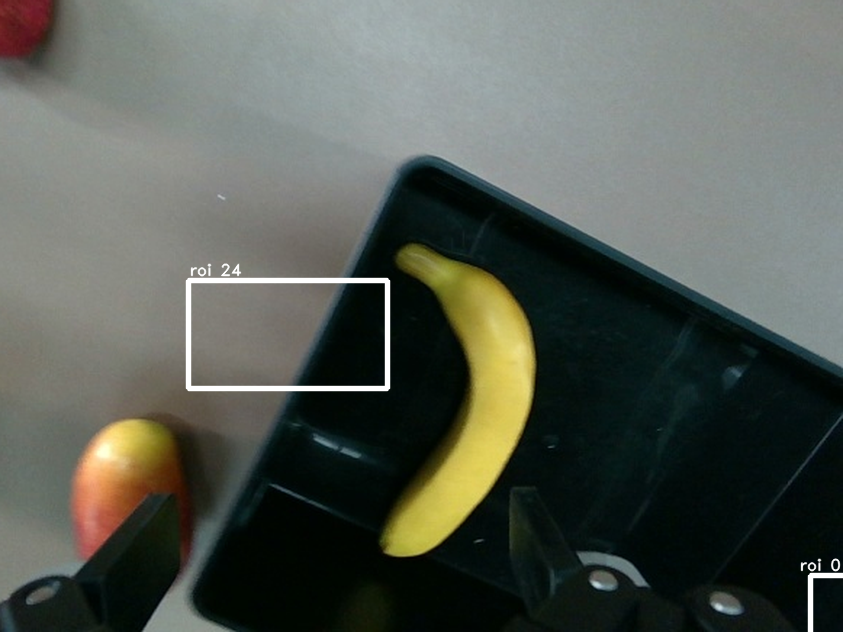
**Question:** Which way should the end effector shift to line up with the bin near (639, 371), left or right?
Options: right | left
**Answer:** right

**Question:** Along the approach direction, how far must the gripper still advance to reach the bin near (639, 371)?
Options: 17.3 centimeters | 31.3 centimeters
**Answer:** 17.3 centimeters

